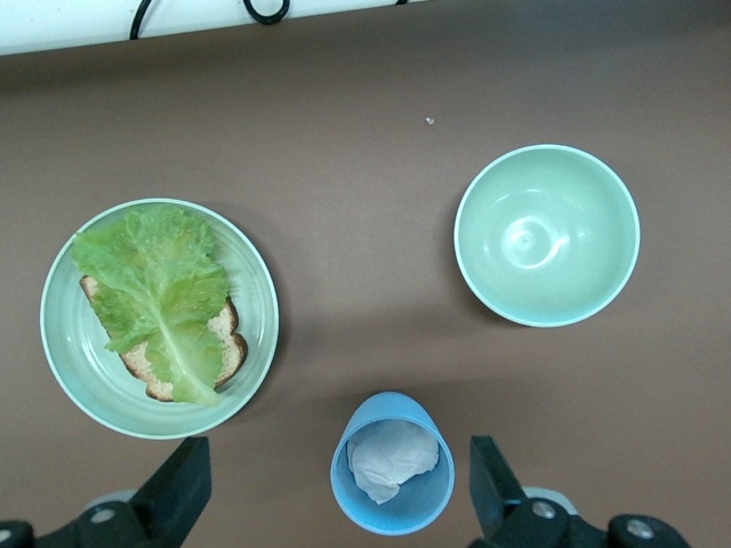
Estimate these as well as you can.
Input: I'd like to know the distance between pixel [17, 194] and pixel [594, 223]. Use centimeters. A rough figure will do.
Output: Around 49cm, point to point.
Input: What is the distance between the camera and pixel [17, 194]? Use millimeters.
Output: Close to 391mm.
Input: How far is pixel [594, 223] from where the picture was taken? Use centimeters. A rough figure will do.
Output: Around 35cm.
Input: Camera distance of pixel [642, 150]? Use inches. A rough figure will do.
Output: Somewhere near 15in.
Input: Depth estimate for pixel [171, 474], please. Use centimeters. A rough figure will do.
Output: Depth: 12cm.
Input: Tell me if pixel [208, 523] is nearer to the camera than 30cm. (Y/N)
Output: N.
